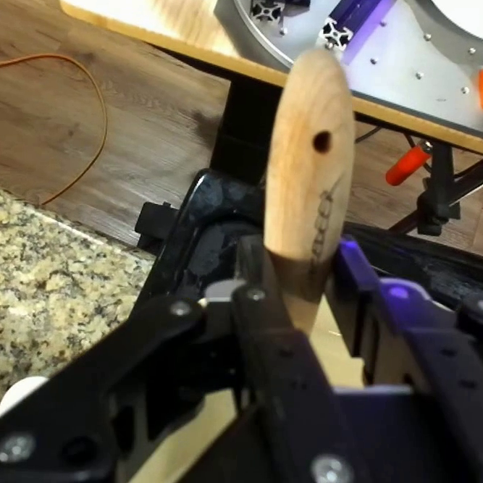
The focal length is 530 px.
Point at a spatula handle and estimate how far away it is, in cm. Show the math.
Location: (311, 164)
Endpoints: (265, 183), (349, 197)
Size in pixels = √((349 − 265)² + (197 − 183)²) = 85 px
Real size ≈ 2.4 cm
Distance = focal length × real size / size in pixels = 530 × 2.4 / 85 = 15.0 cm
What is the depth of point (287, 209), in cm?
15.1
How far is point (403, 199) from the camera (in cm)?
141.6
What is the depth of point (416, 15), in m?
0.459
